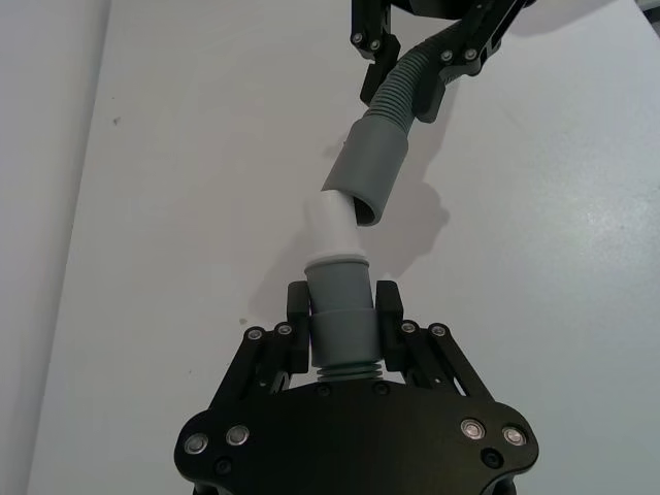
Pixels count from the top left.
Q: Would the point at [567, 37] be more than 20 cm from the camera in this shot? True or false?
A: true
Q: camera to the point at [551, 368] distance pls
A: 22.0 cm
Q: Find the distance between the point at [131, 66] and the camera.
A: 38.8 cm
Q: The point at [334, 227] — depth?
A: 15.4 cm
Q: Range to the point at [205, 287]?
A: 27.7 cm
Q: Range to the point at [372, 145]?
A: 16.2 cm
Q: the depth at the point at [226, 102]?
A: 34.7 cm
